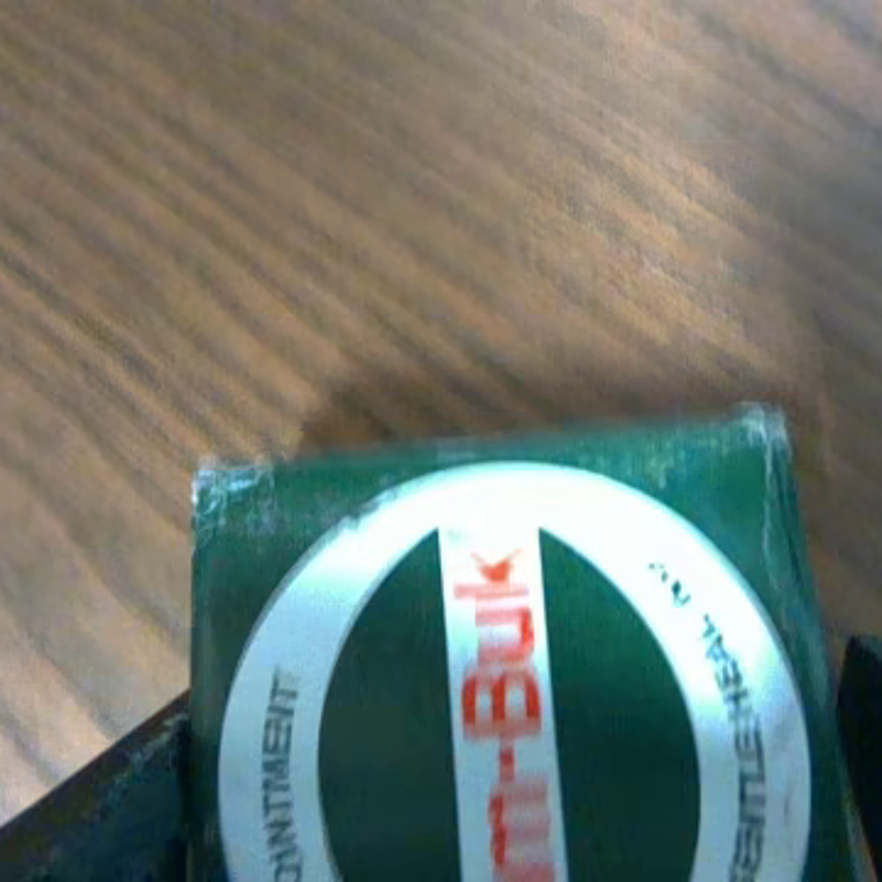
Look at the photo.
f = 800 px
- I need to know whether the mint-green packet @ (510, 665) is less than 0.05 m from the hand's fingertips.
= yep
